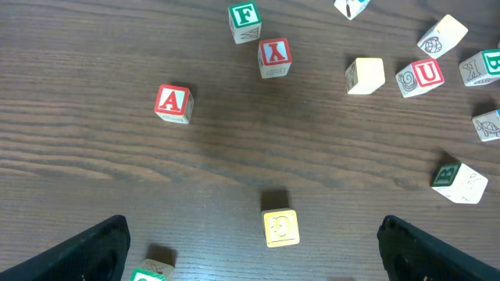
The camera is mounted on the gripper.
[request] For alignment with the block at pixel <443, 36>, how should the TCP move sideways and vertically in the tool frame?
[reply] right 21.5 centimeters, up 5.4 centimeters
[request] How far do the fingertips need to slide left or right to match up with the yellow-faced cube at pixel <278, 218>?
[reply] right 2.5 centimeters
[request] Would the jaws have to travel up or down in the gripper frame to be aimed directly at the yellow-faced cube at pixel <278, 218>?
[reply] down
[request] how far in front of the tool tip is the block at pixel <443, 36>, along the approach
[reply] 23.4 centimeters
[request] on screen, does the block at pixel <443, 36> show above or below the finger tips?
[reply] above
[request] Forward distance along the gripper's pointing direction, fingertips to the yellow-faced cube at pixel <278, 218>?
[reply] 10.6 centimeters
